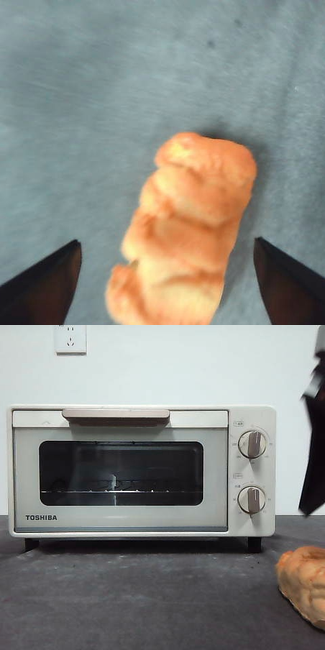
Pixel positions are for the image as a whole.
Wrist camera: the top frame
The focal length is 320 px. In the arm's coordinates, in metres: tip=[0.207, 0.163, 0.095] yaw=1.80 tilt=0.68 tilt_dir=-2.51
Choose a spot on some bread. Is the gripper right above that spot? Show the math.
Bread: at (182, 238)
Spot straight below the gripper: (190, 250)
Error right in the image ≈ -0.005 m
Error up in the image ≈ 0.005 m
Image right, in the arm's axes = (cos(yaw), sin(yaw)) = (cos(1.80), sin(1.80)) = (-0.227, 0.974)
Image up, in the arm's axes = (-sin(yaw), cos(yaw)) = (-0.974, -0.227)
Move = error right · image right + error up · image up = -0.005 · (-0.227, 0.974) + 0.005 · (-0.974, -0.227) = (-0.004, -0.006) m
Goal = tip + move = (0.207, 0.163) + (-0.004, -0.006) = (0.203, 0.157) m
Distance to move = √((-0.004)² + (-0.006)²) = 0.007 m
Lined up (within 0.02 m)? 0.007 < 0.02, so yes
